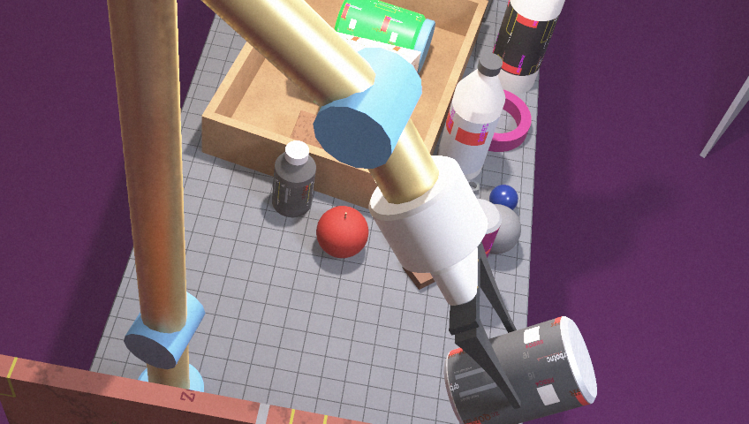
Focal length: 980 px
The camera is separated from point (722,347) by 2.2 m.
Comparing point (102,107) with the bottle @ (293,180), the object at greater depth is point (102,107).
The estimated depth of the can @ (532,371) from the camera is 0.8 m.
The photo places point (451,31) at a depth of 1.6 m.
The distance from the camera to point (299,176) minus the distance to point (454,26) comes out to -0.3 m.
